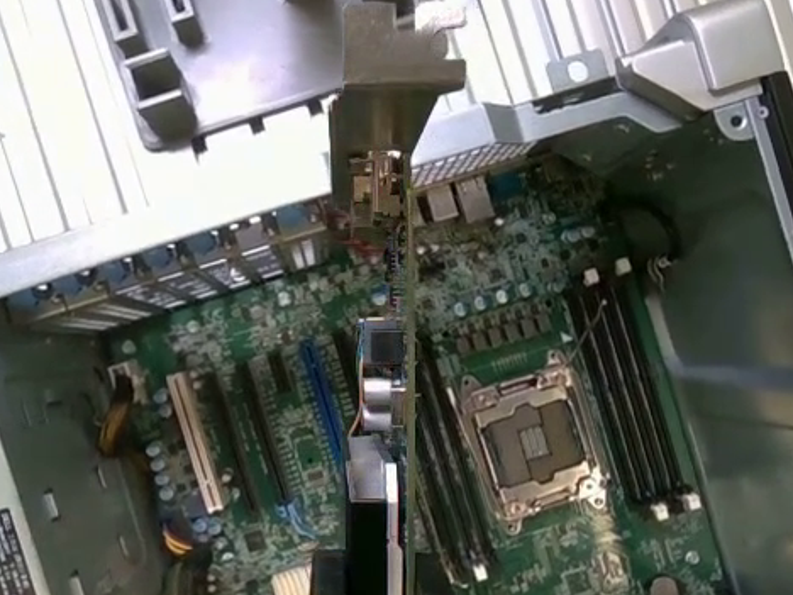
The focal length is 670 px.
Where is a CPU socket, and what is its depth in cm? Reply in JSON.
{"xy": [529, 434], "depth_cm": 40.9}
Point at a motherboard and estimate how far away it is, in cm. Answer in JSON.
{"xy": [563, 519], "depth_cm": 41.2}
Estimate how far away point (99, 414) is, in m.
0.38
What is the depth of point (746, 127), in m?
0.26
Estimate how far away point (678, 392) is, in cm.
40.6
